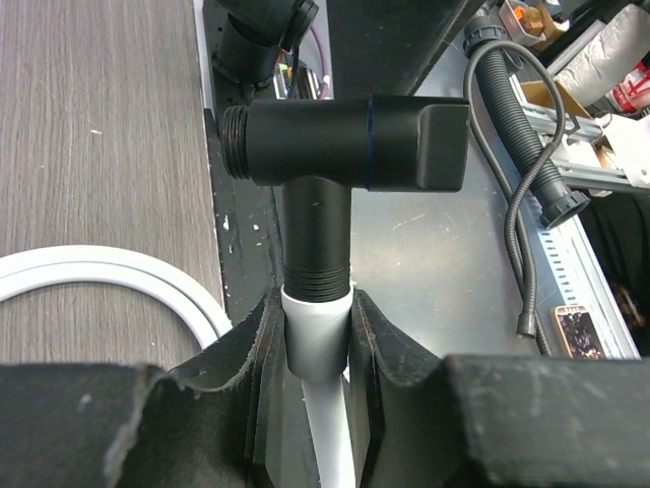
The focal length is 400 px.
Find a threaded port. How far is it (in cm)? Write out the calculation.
Position in the image: (236, 116)
Endpoints: (233, 107), (236, 178)
Size in pixels = sqrt((236 - 233)^2 + (178 - 107)^2) = 71 px
Real size ≈ 1.8 cm
Depth = focal length * real size / size in pixels = 400 * 1.8 / 71 = 10.1 cm
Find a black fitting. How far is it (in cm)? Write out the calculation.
Position in the image: (380, 142)
Endpoints: (221, 143), (466, 143)
Size in pixels = 466 - 221 = 245 px
Real size ≈ 6.3 cm
Depth = focal length * real size / size in pixels = 400 * 6.3 / 245 = 10.3 cm
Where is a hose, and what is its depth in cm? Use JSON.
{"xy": [37, 268], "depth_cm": 27.7}
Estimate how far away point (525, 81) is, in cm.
73.0
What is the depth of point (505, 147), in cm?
61.5
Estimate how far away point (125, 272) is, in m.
0.303
